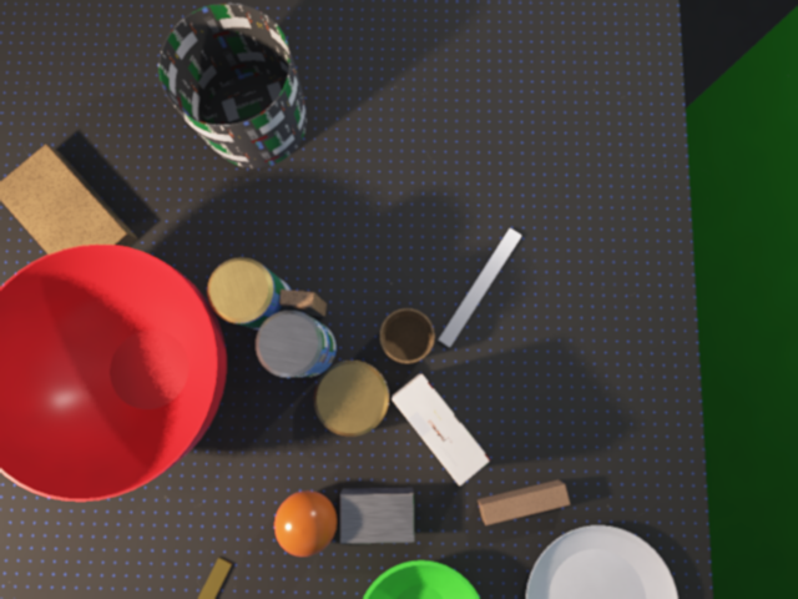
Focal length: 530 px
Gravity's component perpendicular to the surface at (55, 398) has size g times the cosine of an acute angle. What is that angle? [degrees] Around 49 deg.
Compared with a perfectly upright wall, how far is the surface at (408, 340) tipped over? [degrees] Around 90 deg.
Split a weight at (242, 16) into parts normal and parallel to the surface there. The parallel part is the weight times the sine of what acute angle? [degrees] Around 90 deg.
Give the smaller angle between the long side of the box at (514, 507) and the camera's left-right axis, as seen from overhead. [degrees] Around 13 deg.
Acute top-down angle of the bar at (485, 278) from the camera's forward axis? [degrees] Around 33 deg.
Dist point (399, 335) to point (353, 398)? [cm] Around 9.5 cm.
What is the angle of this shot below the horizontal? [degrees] Around 82 deg.
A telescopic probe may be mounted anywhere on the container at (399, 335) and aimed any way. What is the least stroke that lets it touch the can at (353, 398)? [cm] Around 2.2 cm.
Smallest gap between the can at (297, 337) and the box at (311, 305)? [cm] Around 0.7 cm.
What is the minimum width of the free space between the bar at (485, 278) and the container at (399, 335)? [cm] Around 1.0 cm.
